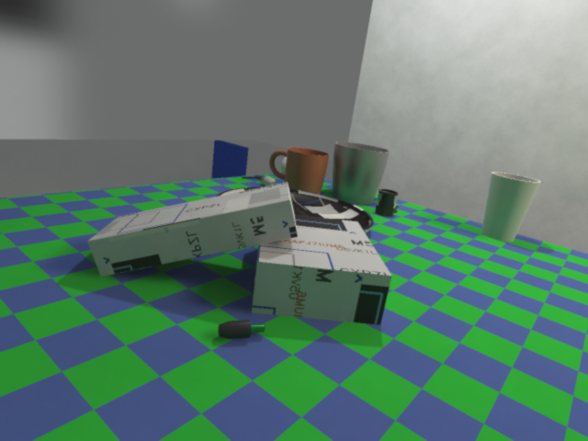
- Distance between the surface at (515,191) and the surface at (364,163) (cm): 23
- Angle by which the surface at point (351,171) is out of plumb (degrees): 6
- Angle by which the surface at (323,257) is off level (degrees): 0
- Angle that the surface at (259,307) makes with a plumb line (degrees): 0
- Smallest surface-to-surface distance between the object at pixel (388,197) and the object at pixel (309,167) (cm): 10
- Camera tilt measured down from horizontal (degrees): 17
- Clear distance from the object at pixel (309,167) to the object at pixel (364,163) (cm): 1
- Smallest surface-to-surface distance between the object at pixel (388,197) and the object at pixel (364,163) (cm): 3
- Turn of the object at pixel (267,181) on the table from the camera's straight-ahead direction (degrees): 32
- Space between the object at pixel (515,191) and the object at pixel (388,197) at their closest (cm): 13
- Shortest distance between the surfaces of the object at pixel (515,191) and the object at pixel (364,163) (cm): 16
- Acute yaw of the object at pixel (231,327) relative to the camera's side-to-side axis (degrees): 17
